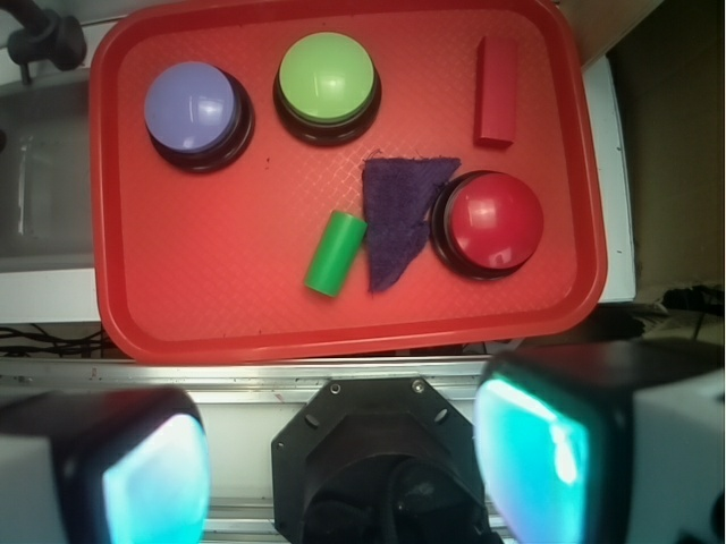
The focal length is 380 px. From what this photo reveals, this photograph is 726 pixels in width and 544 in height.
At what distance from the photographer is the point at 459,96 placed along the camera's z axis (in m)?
0.303

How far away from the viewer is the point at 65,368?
0.942 feet

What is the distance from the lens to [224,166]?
297 millimetres

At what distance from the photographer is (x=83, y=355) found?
0.295m

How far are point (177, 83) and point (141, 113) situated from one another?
54 millimetres

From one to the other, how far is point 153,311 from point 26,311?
0.113 metres

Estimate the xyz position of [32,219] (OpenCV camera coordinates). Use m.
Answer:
(-0.262, -0.049, 0.294)

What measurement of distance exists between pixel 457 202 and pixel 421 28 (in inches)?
6.28

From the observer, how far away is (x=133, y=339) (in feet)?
0.921

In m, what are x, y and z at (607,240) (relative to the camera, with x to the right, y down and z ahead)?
(0.221, -0.031, 0.303)

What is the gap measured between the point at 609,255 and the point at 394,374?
20.8 centimetres

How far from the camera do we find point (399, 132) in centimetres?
30.1

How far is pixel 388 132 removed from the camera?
0.301 meters

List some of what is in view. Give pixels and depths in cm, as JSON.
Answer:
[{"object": "cloth", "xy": [397, 217], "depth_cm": 28.4}, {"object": "cylinder", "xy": [335, 253], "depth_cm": 27.7}, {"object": "tray", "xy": [228, 307], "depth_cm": 29.3}]

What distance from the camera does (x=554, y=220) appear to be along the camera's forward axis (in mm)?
301
